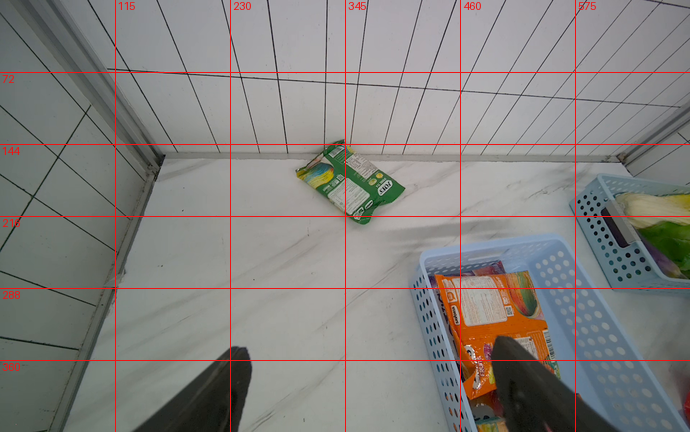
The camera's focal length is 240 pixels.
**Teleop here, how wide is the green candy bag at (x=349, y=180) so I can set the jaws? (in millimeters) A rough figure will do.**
159 millimetres

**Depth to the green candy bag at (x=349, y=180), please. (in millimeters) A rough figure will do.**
463 millimetres

